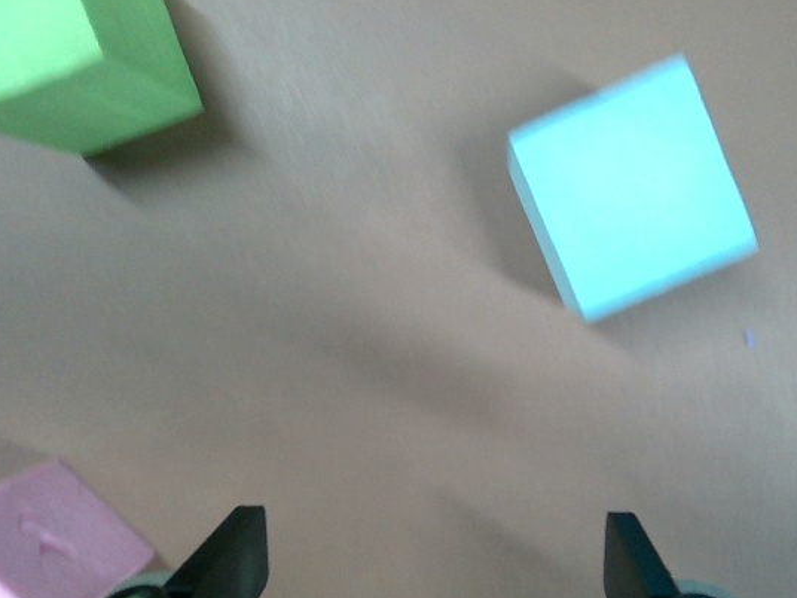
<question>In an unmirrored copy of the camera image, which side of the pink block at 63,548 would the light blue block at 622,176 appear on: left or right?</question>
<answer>right</answer>
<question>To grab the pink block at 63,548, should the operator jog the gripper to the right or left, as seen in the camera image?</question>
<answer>left</answer>
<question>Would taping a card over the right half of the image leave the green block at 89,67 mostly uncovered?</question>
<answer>yes</answer>
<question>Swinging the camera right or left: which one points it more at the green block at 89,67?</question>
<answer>left</answer>
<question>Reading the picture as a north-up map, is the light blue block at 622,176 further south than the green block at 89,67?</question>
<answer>yes</answer>
